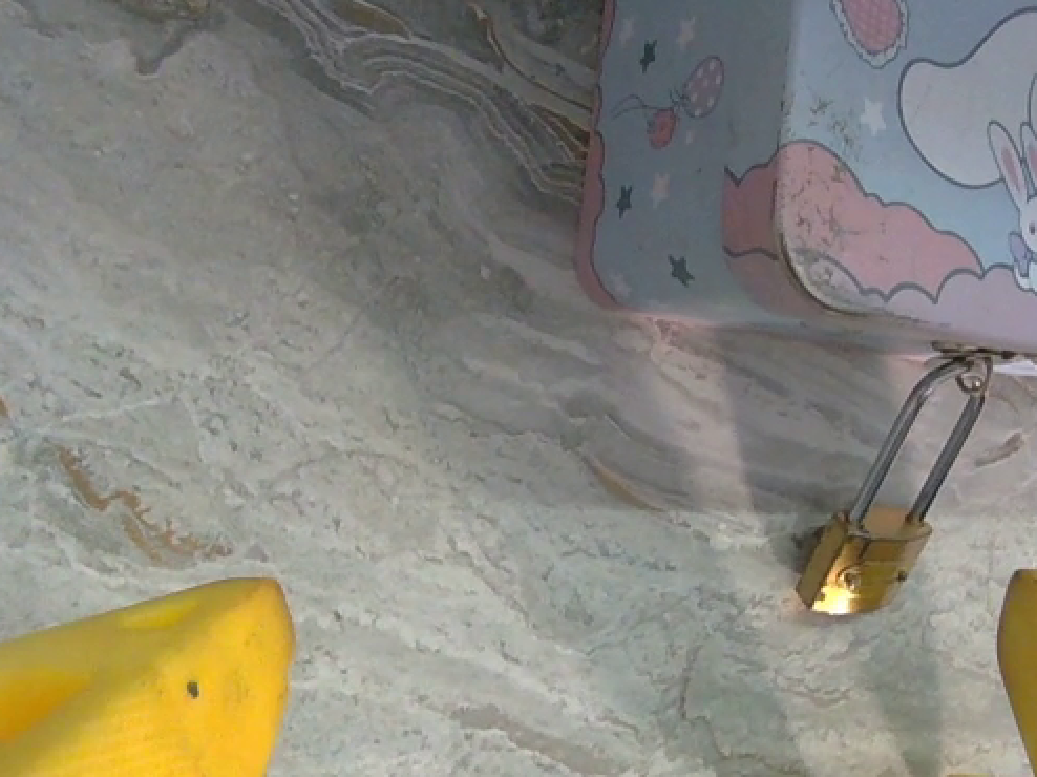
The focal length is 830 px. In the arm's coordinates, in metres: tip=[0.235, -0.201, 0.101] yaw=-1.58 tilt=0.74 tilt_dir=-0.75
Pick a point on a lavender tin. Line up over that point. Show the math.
Lavender tin: pixel (788, 59)
Where the gripper would land: (415, 510)
Offset right in the image ≈ 0.033 m
Offset up in the image ≈ 0.075 m
Image right, in the arm's axes = (cos(yaw), sin(yaw)) = (cos(-1.58), sin(-1.58)) = (-0.009, -1.000)
Image up, in the arm's axes = (-sin(yaw), cos(yaw)) = (1.000, -0.009)
Move = offset right * image right + offset up * image up = 0.033 * (-0.009, -1.000) + 0.075 * (1.000, -0.009) = (0.075, -0.034) m
Target = tip + move = (0.235, -0.201) + (0.075, -0.034) = (0.310, -0.235) m
Length of the move = sqrt(0.075^2 + (-0.034)^2) = 0.082 m
Lined up before the move (within 0.02 m)? 0.082 >= 0.02, so no
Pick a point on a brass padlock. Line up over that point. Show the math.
Brass padlock: pixel (863, 559)
Where the gripper would land: (415, 510)
Offset right in the image ≈ 0.106 m
Offset up in the image ≈ -0.018 m
Image right, in the arm's axes = (cos(yaw), sin(yaw)) = (cos(-1.58), sin(-1.58)) = (-0.009, -1.000)
Image up, in the arm's axes = (-sin(yaw), cos(yaw)) = (1.000, -0.009)
Move = offset right * image right + offset up * image up = 0.106 * (-0.009, -1.000) + (-0.018) * (1.000, -0.009) = (-0.019, -0.106) m
Target = tip + move = (0.235, -0.201) + (-0.019, -0.106) = (0.216, -0.307) m
Length of the move = sqrt((-0.019)^2 + (-0.106)^2) = 0.108 m
Lined up before the move (within 0.02 m)? 0.108 >= 0.02, so no
